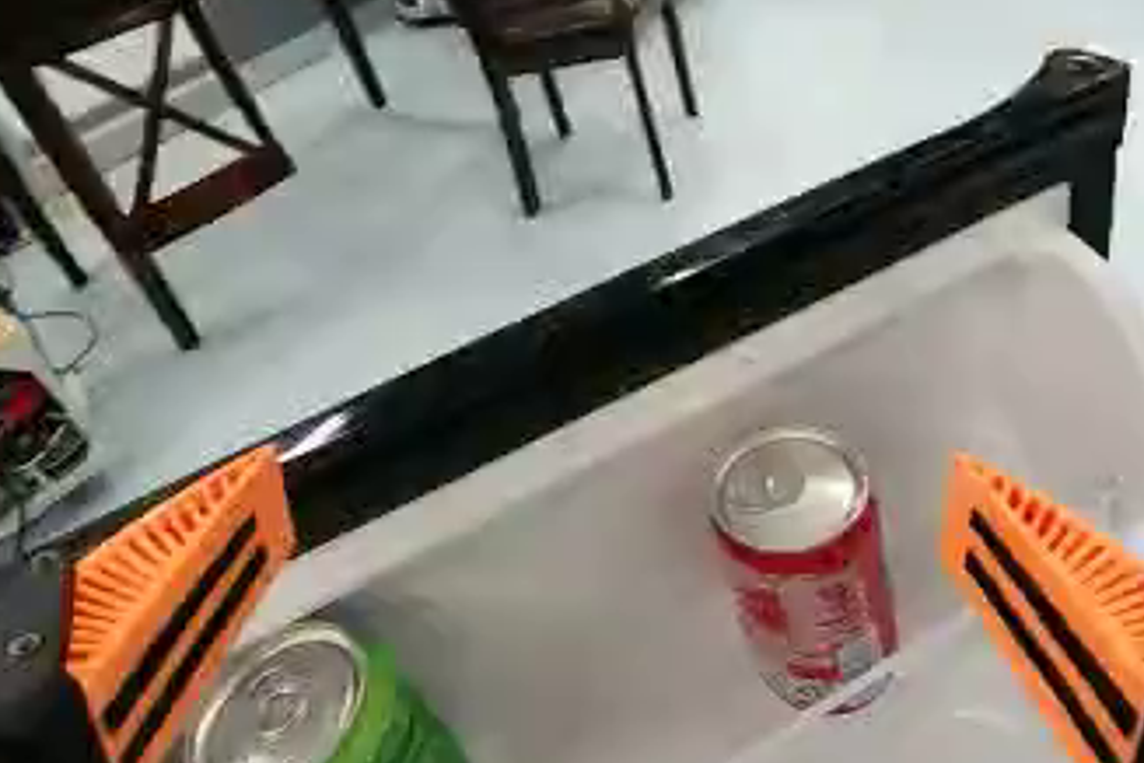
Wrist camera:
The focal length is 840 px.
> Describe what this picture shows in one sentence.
Two orange gripper fingers are open above a pale bin with a black rail, which holds a red can and a green can, with dark wooden furniture on a light floor behind it.
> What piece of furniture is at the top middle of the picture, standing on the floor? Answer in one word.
Chair
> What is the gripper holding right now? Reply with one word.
Nothing
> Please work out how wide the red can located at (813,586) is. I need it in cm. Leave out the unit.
5.1
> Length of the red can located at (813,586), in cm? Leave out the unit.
9.6
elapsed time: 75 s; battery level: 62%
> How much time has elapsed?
The elapsed time is 75 seconds.
